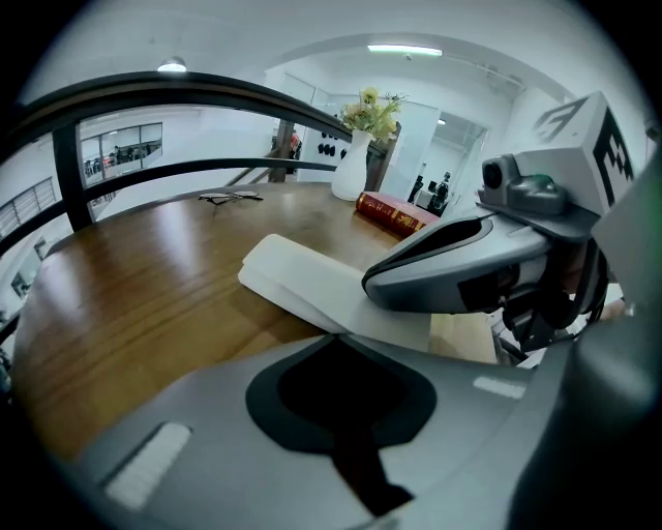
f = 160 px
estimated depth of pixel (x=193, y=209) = 8.2 inches
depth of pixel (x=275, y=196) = 13.3 inches
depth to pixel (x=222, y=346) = 3.3 inches
